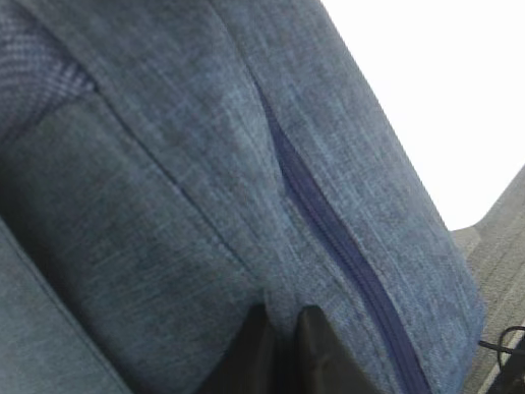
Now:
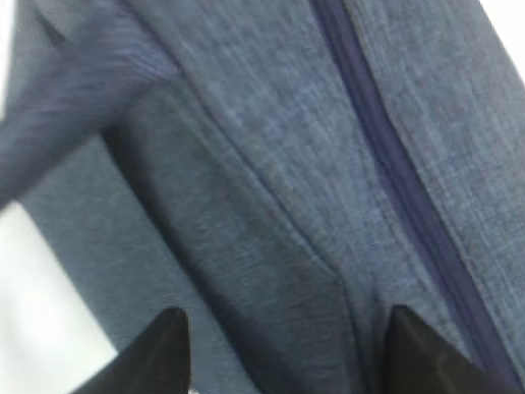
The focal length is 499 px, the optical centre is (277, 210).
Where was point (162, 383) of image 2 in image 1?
on the gripper
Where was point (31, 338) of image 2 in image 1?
out of view
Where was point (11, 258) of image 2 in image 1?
out of view
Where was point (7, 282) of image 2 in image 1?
out of view
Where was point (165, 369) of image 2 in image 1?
on the gripper
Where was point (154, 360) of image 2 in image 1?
on the gripper
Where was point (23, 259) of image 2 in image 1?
out of view
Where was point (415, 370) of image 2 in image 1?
on the gripper
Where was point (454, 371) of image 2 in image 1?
on the gripper
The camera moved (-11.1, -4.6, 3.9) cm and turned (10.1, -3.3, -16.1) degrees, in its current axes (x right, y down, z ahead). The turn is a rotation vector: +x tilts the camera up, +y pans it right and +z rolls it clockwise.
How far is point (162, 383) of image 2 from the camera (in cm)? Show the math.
Match in image 1: it moves with the camera, so can't triangulate
Estimated depth ≈ 9.5 cm
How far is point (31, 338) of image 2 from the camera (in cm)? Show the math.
Match in image 1: out of view, so can't triangulate
Estimated depth ≈ 24.0 cm
